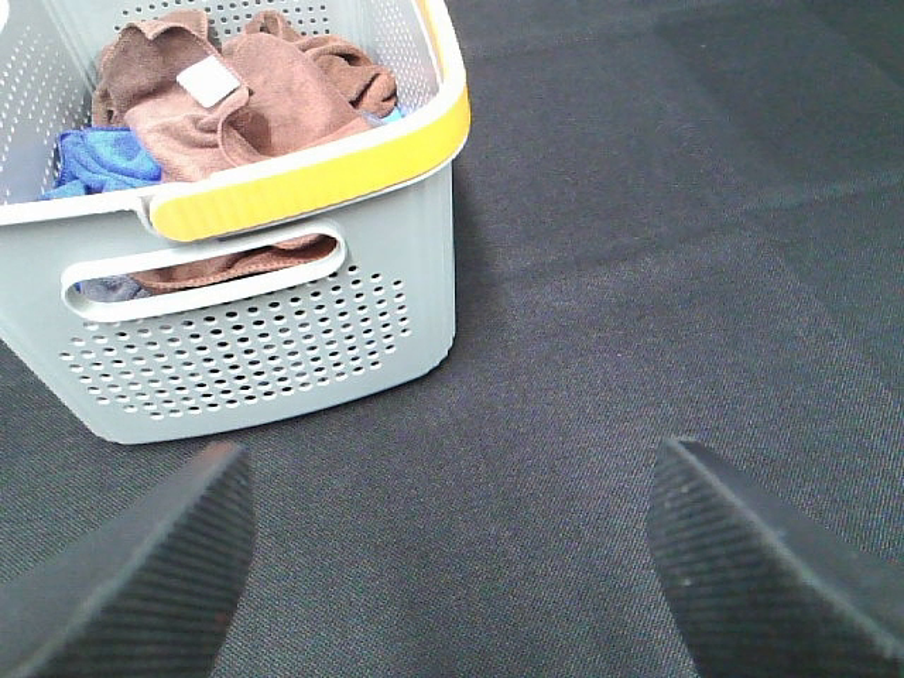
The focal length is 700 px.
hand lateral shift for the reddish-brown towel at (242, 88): left: 14 centimetres
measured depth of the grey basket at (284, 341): 36 centimetres
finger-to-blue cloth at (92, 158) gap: 45 centimetres
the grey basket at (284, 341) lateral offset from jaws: left: 8 centimetres
